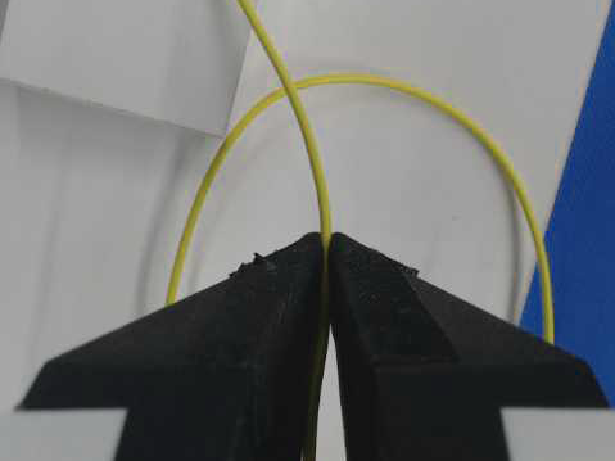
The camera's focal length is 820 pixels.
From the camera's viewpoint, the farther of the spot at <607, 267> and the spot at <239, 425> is the spot at <607, 267>.
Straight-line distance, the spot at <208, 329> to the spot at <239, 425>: 2.3 centimetres.
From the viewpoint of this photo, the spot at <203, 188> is 19.8 centimetres away.
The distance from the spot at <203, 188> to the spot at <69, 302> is 4.8 centimetres.
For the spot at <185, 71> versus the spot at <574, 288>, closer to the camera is the spot at <185, 71>.
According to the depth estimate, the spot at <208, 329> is 9.1 centimetres from the camera.
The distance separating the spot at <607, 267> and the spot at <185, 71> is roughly 12.7 centimetres.
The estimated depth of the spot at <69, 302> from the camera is 21.2 centimetres.
